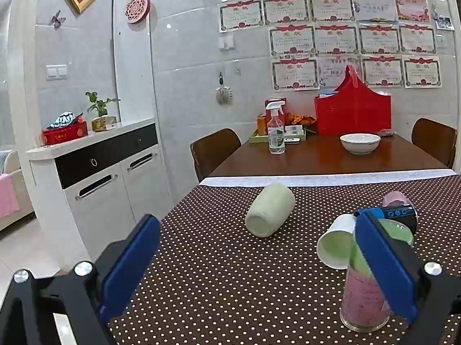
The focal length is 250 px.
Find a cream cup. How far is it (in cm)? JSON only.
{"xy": [271, 210], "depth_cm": 46.5}
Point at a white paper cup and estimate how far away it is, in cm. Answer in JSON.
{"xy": [336, 243], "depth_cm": 37.3}
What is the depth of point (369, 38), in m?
1.323
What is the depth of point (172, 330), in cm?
25.3
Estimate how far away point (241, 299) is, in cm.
31.7
